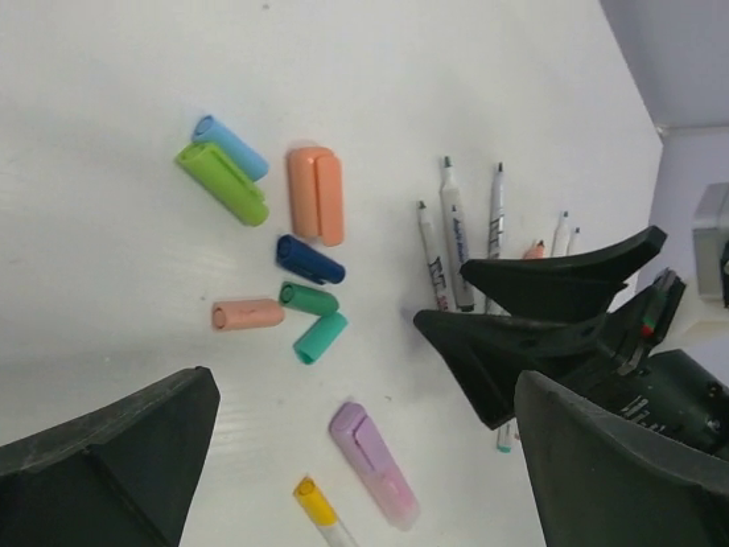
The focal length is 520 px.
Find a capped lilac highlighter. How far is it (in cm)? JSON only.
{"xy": [374, 463], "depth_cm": 30.0}
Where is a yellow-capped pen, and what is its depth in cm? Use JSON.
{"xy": [337, 533], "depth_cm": 30.1}
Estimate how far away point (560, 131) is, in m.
0.472
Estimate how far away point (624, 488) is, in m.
0.083
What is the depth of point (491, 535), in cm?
49.8
